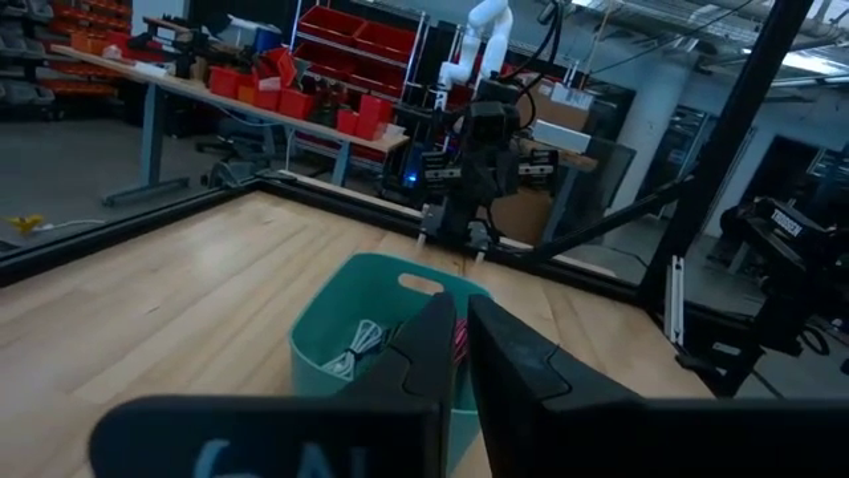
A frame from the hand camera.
Please find the distance between the teal bin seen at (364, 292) and the gripper's fingertips.
A: 72.8cm
B: 347.1cm
C: 158.9cm
D: 33.3cm

D: 33.3cm

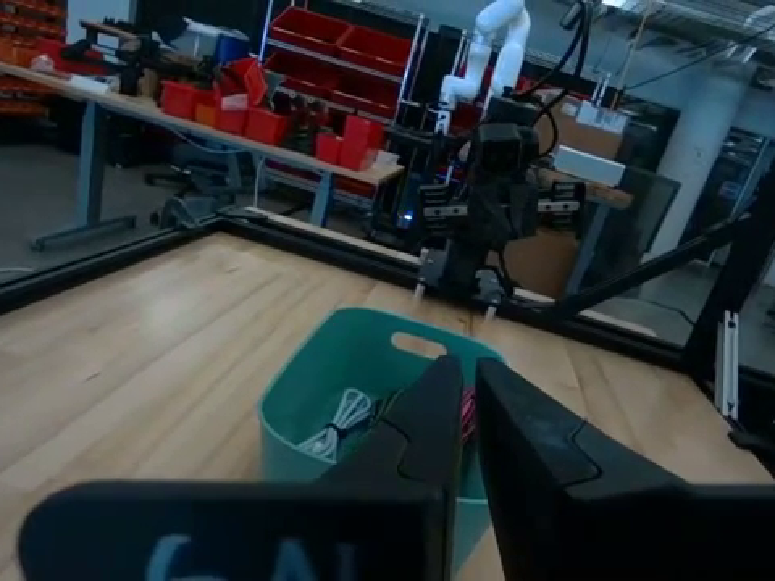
Please find the distance between the teal bin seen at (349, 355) and the gripper's fingertips.
A: 33.3cm
B: 53.0cm

A: 33.3cm

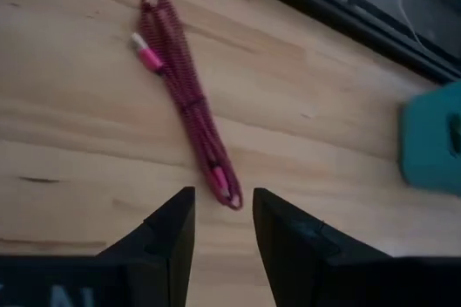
Please find the distance between the teal bin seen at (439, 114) and the gripper's fingertips.
A: 11.7cm
B: 34.8cm
C: 20.1cm

B: 34.8cm

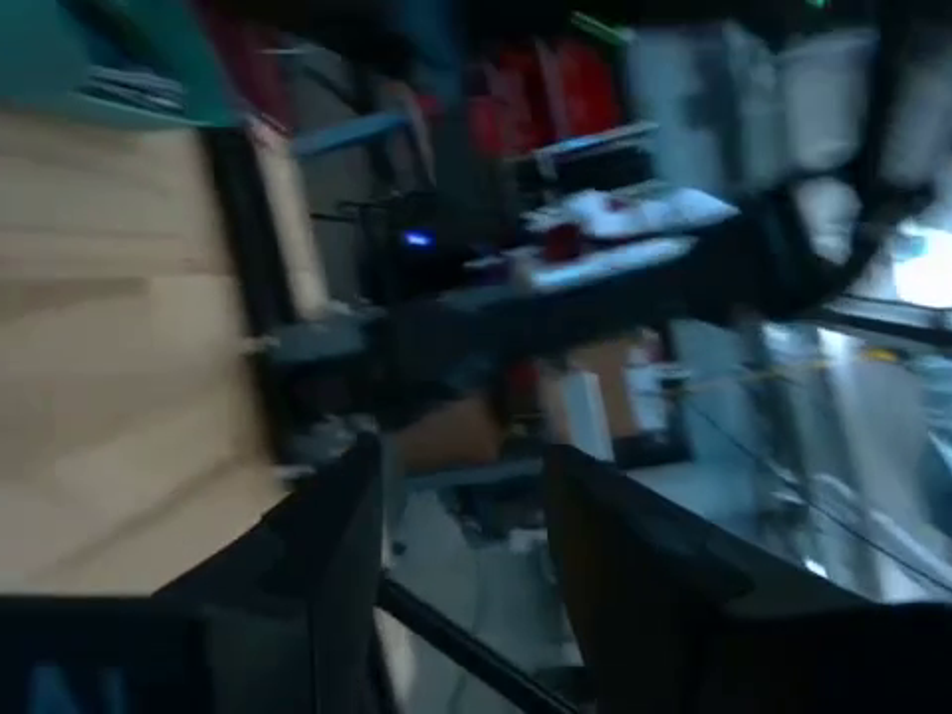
Please find the distance between the teal bin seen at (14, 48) and the gripper's fingertips.
A: 29.8cm
B: 20.5cm
C: 9.7cm
D: 14.1cm

A: 29.8cm

